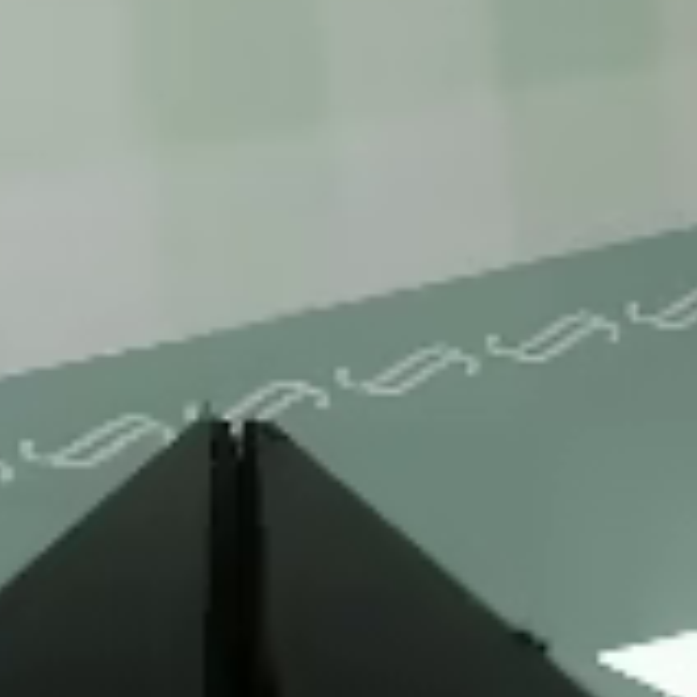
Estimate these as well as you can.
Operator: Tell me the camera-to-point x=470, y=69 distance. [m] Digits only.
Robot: 0.341
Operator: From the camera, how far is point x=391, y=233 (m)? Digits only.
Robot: 0.346
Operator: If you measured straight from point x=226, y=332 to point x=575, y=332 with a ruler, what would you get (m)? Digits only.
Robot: 0.082
